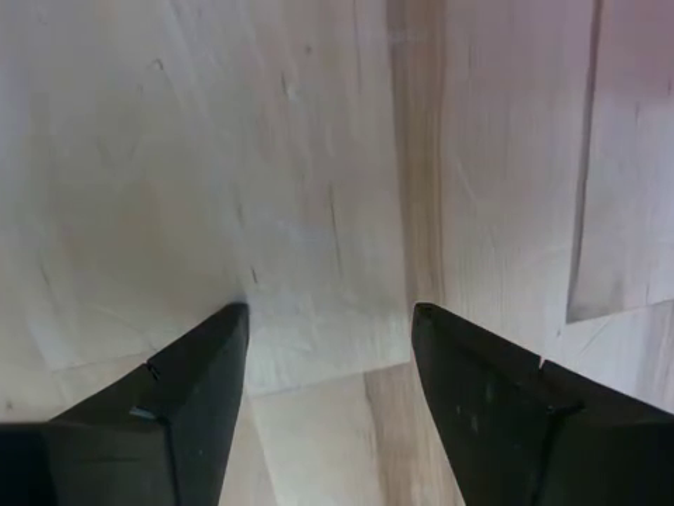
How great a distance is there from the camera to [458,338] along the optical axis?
93 millimetres

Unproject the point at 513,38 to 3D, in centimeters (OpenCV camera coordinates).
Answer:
(3.5, -4.3, 9.6)

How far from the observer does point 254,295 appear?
0.344 feet

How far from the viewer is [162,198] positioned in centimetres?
9.2

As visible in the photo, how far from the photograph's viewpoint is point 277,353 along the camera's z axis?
11.2cm

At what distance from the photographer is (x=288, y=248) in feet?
0.335

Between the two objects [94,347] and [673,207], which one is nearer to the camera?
[94,347]

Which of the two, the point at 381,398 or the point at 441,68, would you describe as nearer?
the point at 441,68

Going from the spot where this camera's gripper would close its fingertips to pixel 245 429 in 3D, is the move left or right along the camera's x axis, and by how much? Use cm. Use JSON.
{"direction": "left", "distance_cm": 2.5}

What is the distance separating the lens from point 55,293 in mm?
94

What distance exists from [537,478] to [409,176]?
6.1 cm

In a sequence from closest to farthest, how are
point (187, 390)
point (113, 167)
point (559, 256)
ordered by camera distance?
point (187, 390) < point (113, 167) < point (559, 256)

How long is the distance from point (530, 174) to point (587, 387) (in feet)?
0.174

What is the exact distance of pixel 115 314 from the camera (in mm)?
99

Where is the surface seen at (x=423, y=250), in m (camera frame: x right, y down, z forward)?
(0.020, -0.001, 0.110)

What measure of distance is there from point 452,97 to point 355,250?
0.126 feet

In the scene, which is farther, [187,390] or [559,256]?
[559,256]

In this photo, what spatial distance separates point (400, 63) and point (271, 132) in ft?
0.096

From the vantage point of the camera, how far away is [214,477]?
0.077 m

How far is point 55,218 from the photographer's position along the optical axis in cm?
8.8

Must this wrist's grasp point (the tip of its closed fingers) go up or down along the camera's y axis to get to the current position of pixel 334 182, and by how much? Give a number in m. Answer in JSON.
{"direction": "up", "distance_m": 0.034}

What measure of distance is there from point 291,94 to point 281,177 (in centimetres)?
1.7

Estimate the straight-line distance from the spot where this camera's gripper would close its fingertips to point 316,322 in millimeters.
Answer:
6

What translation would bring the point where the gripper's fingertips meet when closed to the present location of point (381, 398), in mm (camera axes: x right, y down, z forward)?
(11, 20, 15)

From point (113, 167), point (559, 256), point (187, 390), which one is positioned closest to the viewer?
point (187, 390)

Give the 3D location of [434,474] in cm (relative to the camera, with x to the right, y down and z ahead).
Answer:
(2.9, 6.7, 14.1)

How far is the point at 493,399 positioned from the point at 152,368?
57mm
